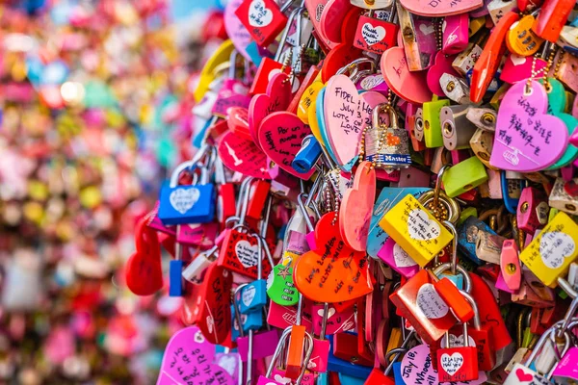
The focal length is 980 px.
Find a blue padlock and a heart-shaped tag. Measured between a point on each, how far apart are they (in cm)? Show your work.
Blue padlock: pixel (187, 199), depth ≈ 108.1 cm
Heart-shaped tag: pixel (331, 268), depth ≈ 88.9 cm
Difference across the image ≈ 16.2 cm
Depth difference = 108.1 - 88.9 = 19.2 cm
Distance = sqrt(difference across the image^2 + depth difference^2) = sqrt(16.2^2 + 19.2^2) = 25.1 cm
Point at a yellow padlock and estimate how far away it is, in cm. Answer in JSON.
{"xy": [415, 230], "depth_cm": 84.3}
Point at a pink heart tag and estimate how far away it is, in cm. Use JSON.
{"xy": [527, 132], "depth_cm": 78.6}
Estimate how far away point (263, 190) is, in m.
1.033
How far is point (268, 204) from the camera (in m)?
1.054
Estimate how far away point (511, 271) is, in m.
0.804
